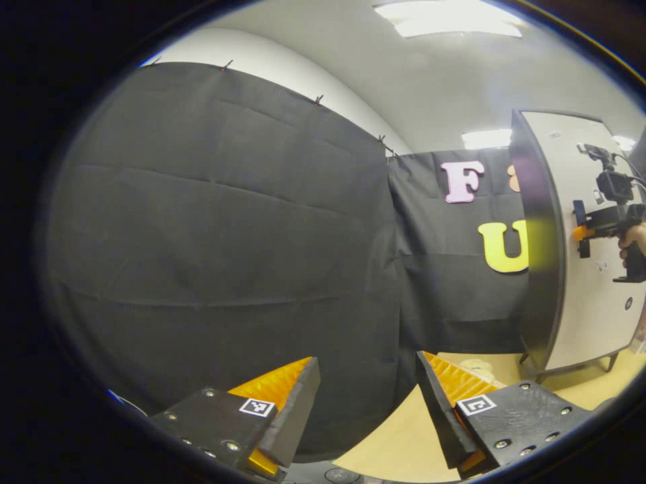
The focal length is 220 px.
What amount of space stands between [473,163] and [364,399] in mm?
1874

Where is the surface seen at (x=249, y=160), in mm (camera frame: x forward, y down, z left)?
(714, -334, 282)

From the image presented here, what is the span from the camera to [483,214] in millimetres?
1067

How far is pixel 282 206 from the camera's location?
80.7cm

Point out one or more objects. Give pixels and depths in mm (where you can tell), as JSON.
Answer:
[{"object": "wooden table", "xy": [401, 437]}, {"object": "cabinet", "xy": [539, 256], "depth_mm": 404}, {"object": "pale door", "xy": [596, 303]}]

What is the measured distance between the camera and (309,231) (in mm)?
882

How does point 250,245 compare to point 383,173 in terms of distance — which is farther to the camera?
point 383,173

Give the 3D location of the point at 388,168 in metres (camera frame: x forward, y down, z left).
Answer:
(1.477, -0.635, -0.474)

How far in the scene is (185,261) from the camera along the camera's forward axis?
20.89 inches

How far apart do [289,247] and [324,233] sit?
0.632ft

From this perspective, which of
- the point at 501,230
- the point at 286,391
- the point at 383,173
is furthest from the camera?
the point at 383,173

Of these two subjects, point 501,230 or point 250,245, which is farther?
point 501,230

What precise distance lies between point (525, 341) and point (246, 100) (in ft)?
5.064

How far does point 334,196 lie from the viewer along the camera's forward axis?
1.018m

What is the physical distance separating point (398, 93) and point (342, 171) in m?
2.288

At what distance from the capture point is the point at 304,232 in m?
0.862

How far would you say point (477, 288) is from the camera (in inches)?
37.10

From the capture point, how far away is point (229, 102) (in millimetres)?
632
